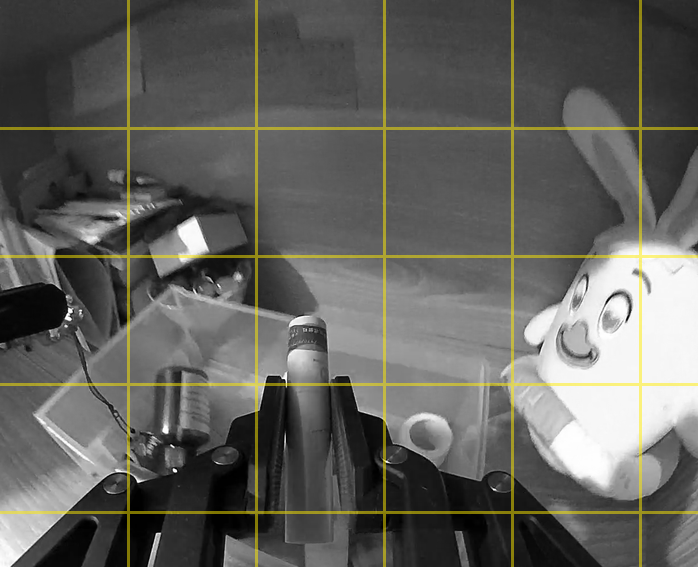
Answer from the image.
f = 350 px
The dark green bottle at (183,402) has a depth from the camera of 20.7cm.
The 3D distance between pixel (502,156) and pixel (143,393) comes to 34.6cm.
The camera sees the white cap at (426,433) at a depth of 22.7cm.
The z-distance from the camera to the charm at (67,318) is 11.3cm.
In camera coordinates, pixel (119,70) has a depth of 28.8cm.
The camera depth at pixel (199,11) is 23.9cm.
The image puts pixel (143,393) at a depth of 23.8cm.
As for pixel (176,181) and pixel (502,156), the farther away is pixel (176,181).
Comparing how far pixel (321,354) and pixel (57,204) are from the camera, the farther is pixel (57,204).
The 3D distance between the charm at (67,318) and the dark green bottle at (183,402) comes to 11.5cm.
